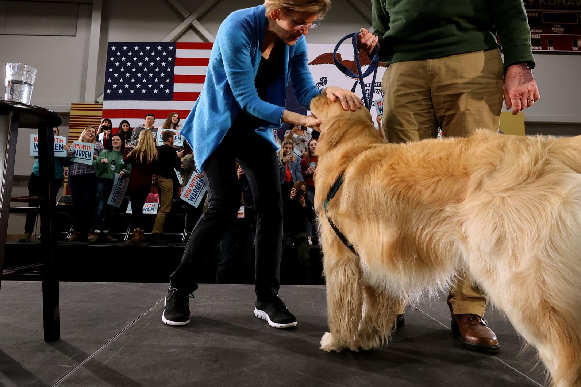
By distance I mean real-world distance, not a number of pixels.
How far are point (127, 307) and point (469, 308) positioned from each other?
1.78 metres

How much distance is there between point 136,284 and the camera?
3207mm

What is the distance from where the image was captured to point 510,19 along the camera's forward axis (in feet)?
6.33

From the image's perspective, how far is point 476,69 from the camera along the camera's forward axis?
193 cm

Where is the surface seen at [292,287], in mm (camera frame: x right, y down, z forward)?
(9, 696, 3270)

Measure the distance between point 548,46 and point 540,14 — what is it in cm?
79

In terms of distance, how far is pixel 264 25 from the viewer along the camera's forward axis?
207cm

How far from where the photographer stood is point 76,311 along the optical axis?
229cm

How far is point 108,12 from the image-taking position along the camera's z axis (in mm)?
9250

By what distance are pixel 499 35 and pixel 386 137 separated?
2.31 feet

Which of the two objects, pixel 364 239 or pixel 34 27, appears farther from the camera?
pixel 34 27

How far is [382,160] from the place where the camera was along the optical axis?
1.61 metres

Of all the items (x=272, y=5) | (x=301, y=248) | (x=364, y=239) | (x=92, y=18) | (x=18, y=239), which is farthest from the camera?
(x=92, y=18)

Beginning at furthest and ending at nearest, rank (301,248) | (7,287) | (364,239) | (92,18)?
(92,18) > (301,248) > (7,287) > (364,239)

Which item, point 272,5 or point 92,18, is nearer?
point 272,5

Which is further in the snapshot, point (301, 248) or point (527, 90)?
point (301, 248)

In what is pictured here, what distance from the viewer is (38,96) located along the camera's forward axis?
902cm

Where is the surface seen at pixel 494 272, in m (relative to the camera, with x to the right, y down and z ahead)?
(0.58, 0.22, 1.26)

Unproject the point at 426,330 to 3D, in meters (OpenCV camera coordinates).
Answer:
(0.67, 0.67, 2.19)

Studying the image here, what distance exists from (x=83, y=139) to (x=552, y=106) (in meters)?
9.97

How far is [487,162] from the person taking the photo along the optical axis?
1.31 meters

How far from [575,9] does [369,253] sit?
37.6 ft

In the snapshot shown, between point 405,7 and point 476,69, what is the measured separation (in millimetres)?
456
